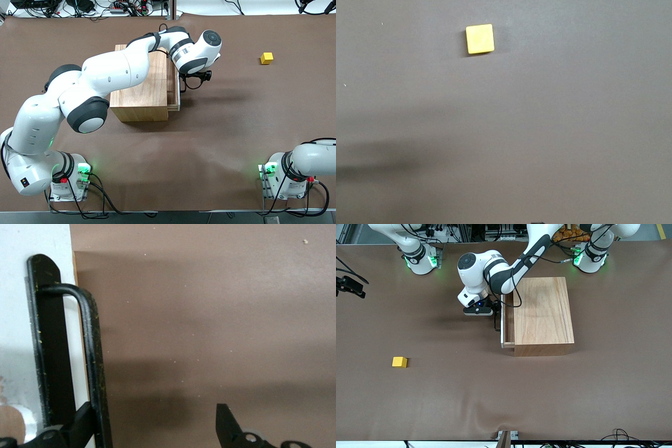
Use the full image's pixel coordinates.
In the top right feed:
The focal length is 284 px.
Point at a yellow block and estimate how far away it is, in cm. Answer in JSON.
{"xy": [479, 40], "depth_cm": 53.5}
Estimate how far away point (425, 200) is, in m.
0.653
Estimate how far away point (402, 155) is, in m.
0.632
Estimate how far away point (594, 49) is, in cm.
57.8
